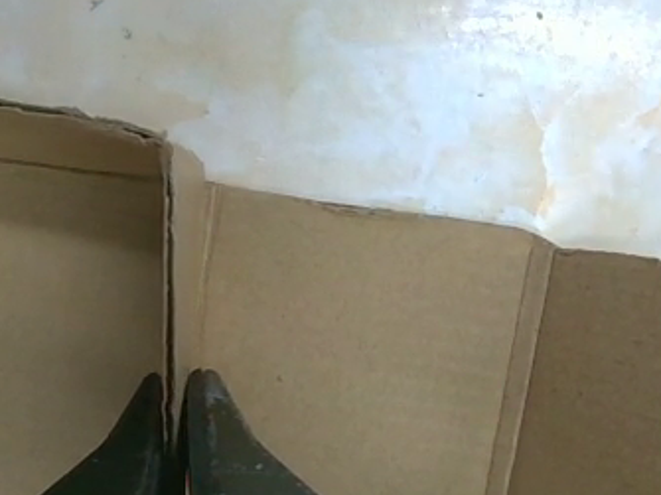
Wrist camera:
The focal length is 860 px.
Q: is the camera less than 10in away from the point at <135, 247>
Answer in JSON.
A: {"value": true}
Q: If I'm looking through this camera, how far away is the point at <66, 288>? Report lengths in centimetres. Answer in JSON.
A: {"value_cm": 16.2}
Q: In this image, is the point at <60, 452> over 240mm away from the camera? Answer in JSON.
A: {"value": false}
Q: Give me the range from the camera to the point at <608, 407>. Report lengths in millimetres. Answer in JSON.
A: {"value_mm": 152}
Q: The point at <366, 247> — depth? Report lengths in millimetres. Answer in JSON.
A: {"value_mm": 166}
